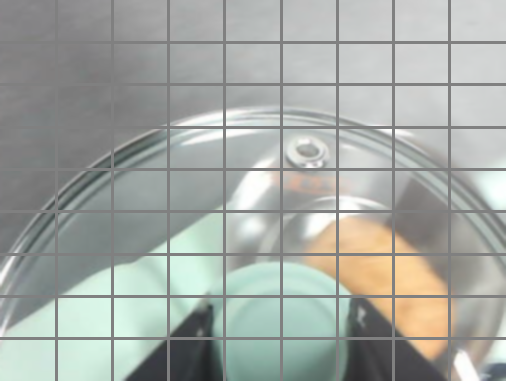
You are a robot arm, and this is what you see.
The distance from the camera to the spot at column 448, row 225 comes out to 16 cm.
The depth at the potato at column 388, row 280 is 17 cm.
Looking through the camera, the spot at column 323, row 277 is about 12 cm away.
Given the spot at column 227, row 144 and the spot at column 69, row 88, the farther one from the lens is the spot at column 69, row 88.
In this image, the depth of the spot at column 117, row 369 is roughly 17 cm.
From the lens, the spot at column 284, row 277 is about 11 cm away.
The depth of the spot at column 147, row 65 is 48 cm.
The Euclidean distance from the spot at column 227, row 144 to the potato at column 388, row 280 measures 7 cm.
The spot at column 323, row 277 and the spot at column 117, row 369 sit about 8 cm from each other.
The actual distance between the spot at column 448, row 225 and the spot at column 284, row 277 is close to 7 cm.
